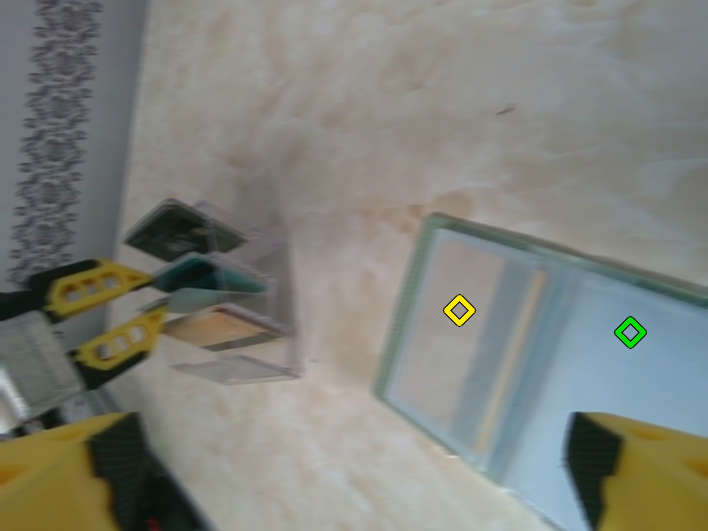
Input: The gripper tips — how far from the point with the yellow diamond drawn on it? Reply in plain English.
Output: My estimate: 12.3cm.
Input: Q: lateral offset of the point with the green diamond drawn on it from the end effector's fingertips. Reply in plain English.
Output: Best guess: 10.0cm to the right.
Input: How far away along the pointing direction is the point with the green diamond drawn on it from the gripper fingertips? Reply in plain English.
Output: Approximately 6.1cm.
